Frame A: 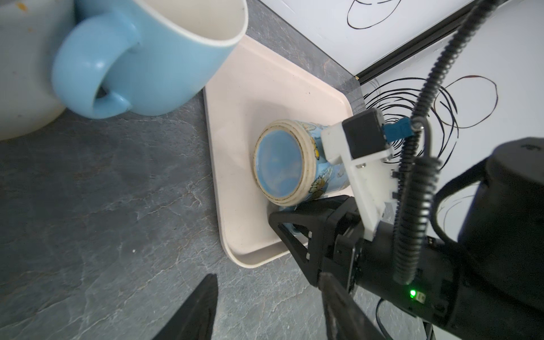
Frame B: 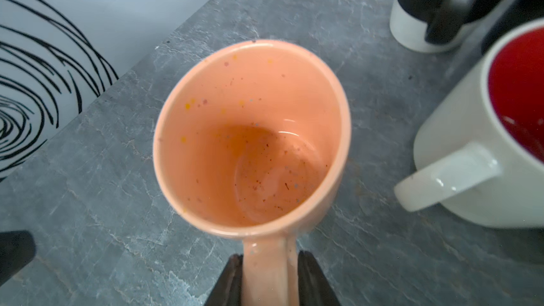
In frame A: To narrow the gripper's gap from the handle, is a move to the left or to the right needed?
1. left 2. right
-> 1
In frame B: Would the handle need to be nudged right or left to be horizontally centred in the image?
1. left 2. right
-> 1
